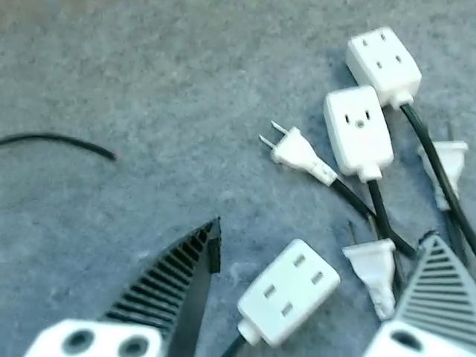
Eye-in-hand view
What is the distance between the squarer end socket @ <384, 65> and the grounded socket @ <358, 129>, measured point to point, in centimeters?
about 4.6cm

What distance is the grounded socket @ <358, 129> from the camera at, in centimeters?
about 19.4cm

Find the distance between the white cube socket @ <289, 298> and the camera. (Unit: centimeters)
about 16.4cm

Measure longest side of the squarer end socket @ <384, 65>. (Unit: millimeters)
about 54mm

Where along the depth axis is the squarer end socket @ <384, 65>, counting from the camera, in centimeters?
about 20.5cm

